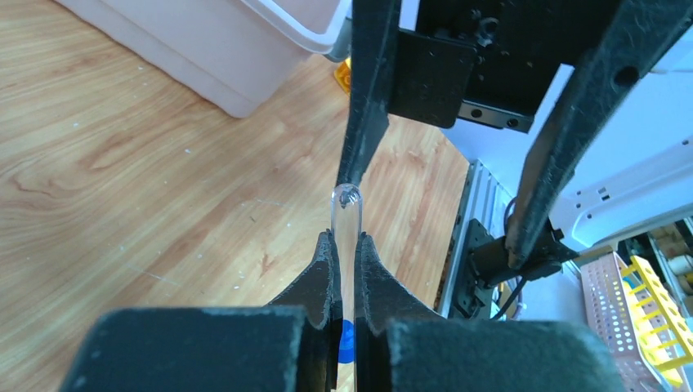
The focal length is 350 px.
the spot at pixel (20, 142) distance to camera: 24.9 cm
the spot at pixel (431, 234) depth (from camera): 52.9 cm
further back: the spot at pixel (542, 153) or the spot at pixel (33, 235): the spot at pixel (33, 235)
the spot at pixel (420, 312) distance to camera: 7.5 cm
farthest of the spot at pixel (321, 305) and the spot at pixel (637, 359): the spot at pixel (637, 359)
